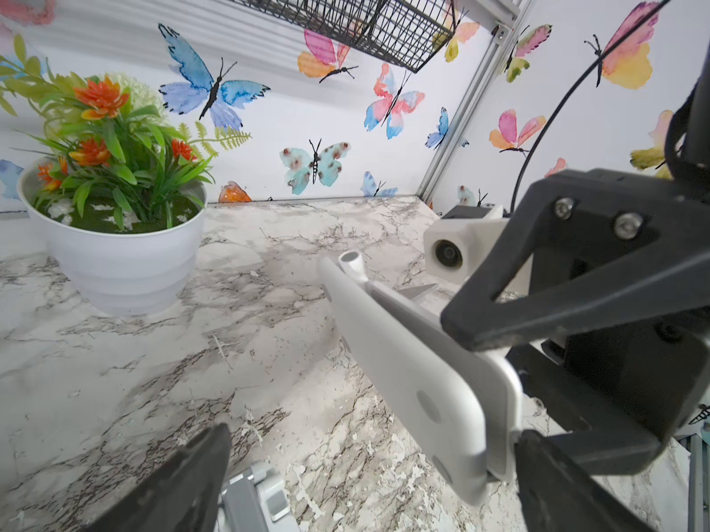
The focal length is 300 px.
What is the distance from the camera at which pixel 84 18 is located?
12.43 inches

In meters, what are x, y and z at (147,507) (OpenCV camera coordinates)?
(-0.043, 0.047, 0.063)

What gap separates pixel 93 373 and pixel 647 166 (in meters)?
0.822

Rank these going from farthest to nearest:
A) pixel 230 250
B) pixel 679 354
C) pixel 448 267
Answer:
pixel 230 250
pixel 448 267
pixel 679 354

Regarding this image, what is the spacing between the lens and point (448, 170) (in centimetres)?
80.3

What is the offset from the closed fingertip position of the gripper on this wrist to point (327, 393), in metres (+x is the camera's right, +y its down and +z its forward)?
(-0.034, 0.081, 0.236)

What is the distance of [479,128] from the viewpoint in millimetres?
723

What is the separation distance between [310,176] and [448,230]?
48.7cm

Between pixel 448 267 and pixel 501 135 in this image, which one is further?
pixel 501 135

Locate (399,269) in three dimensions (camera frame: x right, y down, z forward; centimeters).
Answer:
(8.3, 0.6, 54.9)

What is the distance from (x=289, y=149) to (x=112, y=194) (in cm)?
33.3

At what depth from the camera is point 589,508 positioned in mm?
61

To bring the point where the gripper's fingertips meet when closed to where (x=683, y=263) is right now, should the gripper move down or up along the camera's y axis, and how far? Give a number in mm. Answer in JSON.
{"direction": "up", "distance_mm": 53}

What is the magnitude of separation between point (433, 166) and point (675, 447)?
0.719 meters

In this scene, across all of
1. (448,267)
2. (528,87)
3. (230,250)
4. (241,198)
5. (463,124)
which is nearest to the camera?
(448,267)

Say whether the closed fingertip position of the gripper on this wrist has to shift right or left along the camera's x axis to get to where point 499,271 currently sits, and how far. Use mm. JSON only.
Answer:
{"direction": "right", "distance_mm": 40}

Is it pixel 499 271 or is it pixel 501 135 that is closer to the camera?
pixel 499 271

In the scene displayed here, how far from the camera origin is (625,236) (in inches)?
3.12

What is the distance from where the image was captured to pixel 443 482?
0.304 m

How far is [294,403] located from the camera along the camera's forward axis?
311 mm

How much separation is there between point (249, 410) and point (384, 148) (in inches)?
22.26

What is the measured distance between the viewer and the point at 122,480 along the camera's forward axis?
229 millimetres

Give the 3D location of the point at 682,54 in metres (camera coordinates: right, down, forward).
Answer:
(0.521, -0.316, 0.457)

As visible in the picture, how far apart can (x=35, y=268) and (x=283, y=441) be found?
303 millimetres

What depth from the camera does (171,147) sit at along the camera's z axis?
0.845 ft

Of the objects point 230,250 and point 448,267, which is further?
point 230,250

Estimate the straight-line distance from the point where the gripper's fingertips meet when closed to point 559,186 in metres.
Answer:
0.099
